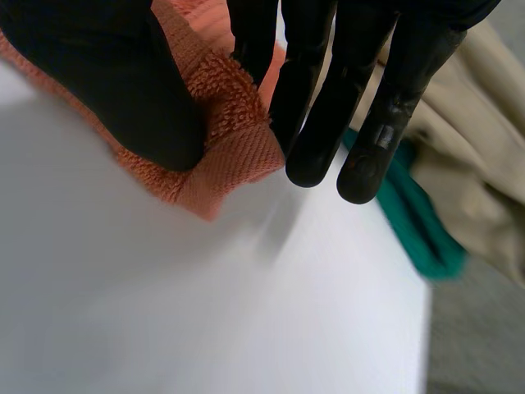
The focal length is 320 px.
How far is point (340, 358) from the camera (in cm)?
16.8
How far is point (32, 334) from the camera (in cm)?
9.0
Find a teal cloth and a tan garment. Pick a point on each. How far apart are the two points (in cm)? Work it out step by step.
Teal cloth: pixel (436, 254), depth ≈ 24.5 cm
Tan garment: pixel (453, 171), depth ≈ 20.6 cm
Offset across the image ≈ 6.2 cm
Depth offset = 24.5 - 20.6 = 3.9 cm
Total distance = √(offset across the image² + depth offset²) = √(6.2² + 3.9²) = 7.3 cm
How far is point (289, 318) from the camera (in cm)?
15.4
